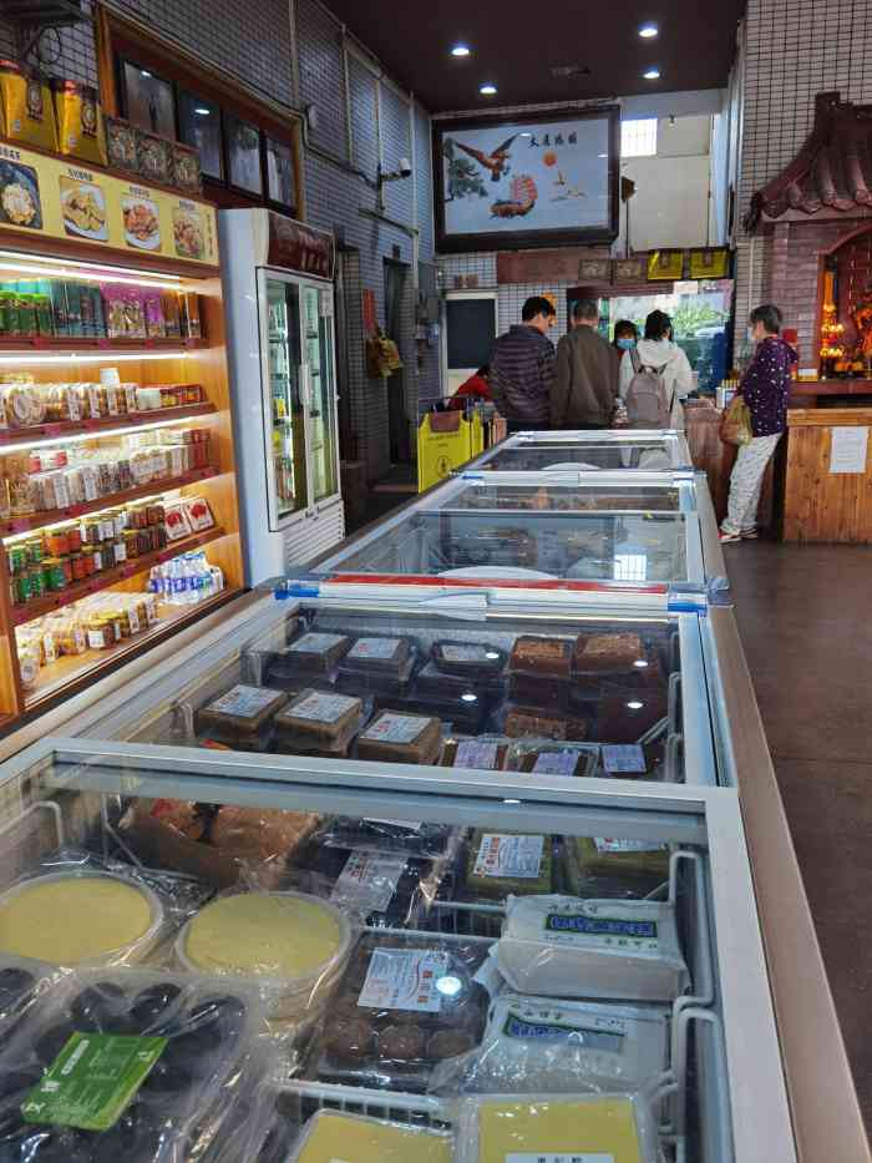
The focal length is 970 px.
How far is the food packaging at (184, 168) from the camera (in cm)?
459.6
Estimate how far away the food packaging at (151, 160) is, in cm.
431.3
